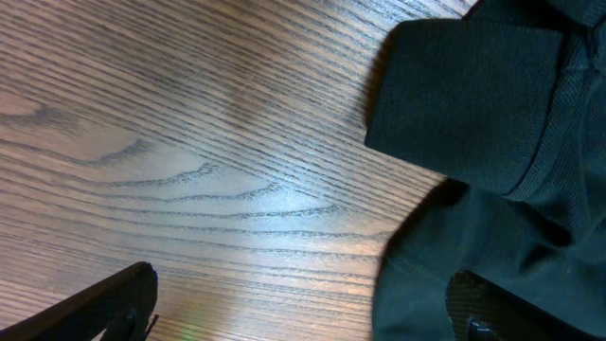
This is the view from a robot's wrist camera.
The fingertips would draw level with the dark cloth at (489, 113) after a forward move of 4 cm.
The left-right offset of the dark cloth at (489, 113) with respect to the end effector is 7 cm right.
